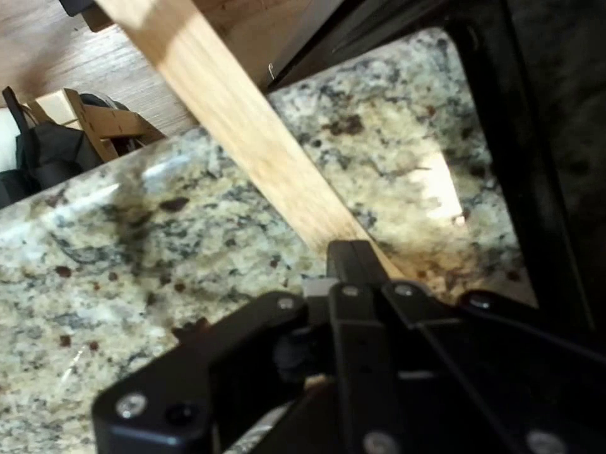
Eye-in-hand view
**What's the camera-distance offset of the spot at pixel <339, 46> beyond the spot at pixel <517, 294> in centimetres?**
13.3

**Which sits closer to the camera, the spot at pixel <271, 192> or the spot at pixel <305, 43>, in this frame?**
spot at pixel <271, 192>

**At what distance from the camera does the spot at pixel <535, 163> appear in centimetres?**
17.5

